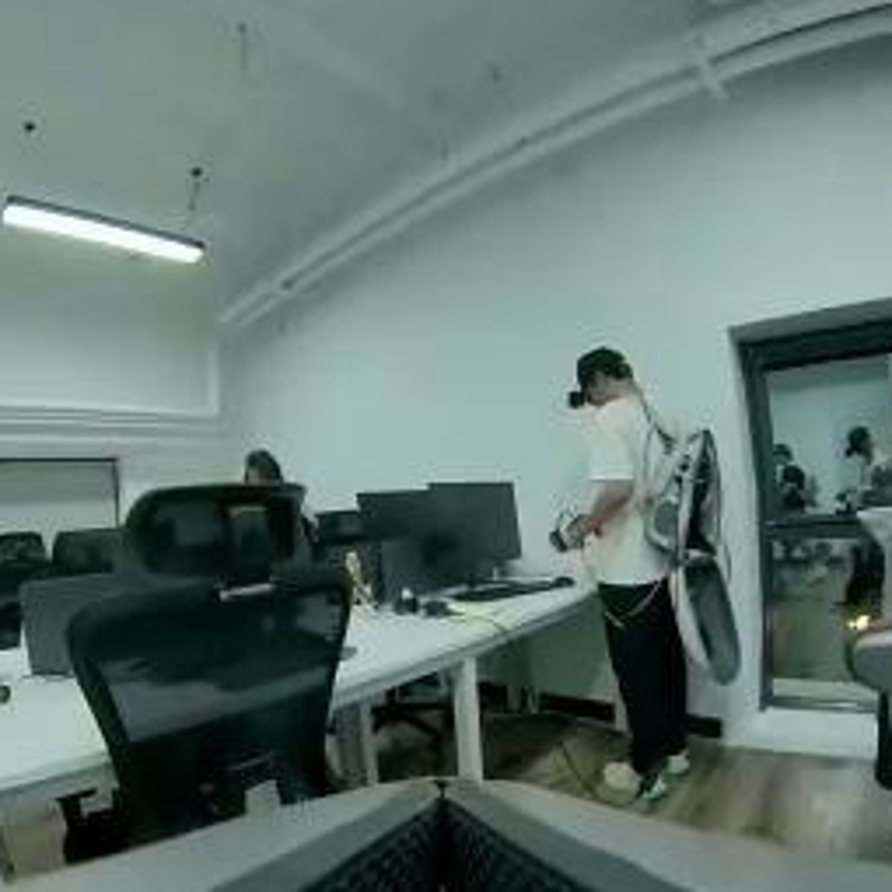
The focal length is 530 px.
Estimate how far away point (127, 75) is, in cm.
200.9
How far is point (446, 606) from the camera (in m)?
1.792
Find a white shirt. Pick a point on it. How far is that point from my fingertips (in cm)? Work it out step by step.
Where the fingertips would meet: at (469, 766), depth ≈ 11.0 cm
White shirt: at (627, 452), depth ≈ 173.9 cm
Forward = object depth - fingertip depth = 173.9 - 11.0 = 162.9 cm
Right of the fingertips ≈ 65.9 cm
Down from the fingertips ≈ -29.7 cm
Total distance = sqrt(forward^2 + right^2 + down^2) = sqrt(162.9^2 + 65.9^2 + (-29.7)^2) = 178.2 cm
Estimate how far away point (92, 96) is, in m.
2.074
